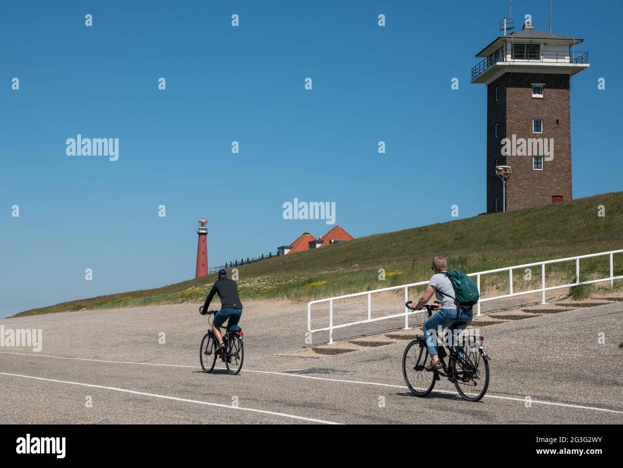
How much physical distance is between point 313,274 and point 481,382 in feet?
119

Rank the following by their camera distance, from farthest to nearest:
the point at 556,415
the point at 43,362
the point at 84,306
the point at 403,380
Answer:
1. the point at 84,306
2. the point at 43,362
3. the point at 403,380
4. the point at 556,415

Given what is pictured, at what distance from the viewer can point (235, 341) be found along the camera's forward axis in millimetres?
13729

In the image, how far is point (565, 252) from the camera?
104 ft

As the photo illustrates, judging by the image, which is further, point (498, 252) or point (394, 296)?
point (498, 252)

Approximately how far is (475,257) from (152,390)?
2781 centimetres

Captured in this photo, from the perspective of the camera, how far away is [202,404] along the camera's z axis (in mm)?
9417

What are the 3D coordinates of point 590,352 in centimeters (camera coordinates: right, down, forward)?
(523, 223, 1292)

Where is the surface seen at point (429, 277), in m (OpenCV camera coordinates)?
(5.11, 1.88, 29.69)

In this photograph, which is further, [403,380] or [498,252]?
[498,252]

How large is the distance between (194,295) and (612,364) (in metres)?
31.1

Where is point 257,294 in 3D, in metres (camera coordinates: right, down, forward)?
(-2.78, 3.12, 35.40)

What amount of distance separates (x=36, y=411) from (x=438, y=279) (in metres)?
5.70

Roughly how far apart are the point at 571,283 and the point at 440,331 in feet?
39.9

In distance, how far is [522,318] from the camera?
56.6ft

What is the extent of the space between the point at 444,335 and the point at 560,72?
5924cm

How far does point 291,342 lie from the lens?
67.1ft

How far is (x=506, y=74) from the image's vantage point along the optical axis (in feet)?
205

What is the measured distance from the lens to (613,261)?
25321 millimetres

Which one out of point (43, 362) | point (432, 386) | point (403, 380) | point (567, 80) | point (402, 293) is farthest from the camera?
point (567, 80)

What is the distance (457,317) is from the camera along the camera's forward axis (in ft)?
32.1

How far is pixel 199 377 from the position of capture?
1342 cm

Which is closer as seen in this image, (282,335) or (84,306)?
(282,335)
